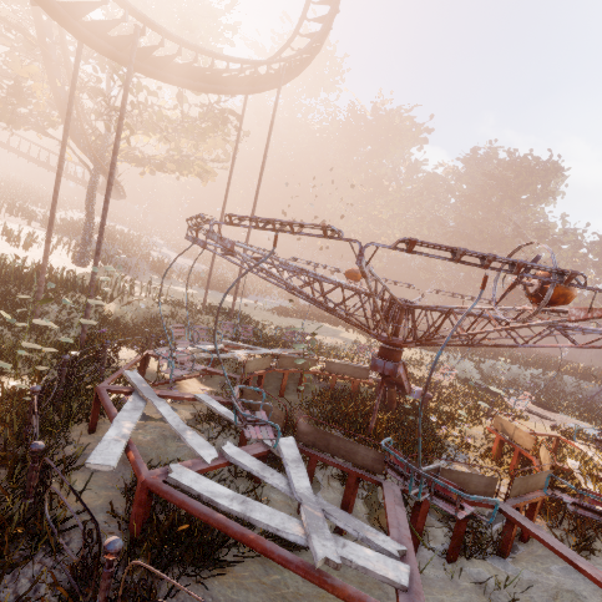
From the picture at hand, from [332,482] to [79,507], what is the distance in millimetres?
4707

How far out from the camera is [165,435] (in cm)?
755

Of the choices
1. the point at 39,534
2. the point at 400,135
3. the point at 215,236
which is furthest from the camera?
the point at 400,135

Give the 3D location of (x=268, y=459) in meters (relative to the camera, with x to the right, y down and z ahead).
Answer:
(-0.64, 3.03, 7.47)

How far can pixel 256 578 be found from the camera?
191 inches

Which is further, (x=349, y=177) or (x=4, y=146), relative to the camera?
(x=349, y=177)

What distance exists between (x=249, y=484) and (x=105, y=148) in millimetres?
25100

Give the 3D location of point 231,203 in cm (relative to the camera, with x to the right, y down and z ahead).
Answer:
(-1208, -1645, 6795)

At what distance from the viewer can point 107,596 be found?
11.1 ft

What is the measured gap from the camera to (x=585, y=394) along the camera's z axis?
28592mm

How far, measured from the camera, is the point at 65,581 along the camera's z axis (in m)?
3.90

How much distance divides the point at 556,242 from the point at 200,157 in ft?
167

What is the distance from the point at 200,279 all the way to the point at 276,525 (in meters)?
32.9

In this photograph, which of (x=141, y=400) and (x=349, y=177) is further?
(x=349, y=177)

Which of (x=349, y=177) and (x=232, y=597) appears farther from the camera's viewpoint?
(x=349, y=177)

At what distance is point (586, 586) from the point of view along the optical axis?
19.2 ft

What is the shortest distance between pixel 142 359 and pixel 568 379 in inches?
1202

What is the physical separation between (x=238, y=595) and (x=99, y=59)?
2215 centimetres

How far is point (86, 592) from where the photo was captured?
3.57m

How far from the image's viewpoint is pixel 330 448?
20.9 ft

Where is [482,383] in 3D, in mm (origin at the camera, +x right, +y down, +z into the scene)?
(10037, 4611, 22631)

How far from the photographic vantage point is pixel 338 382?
1438cm

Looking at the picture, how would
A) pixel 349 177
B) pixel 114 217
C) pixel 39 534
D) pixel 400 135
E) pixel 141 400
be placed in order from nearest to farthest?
1. pixel 39 534
2. pixel 141 400
3. pixel 114 217
4. pixel 349 177
5. pixel 400 135
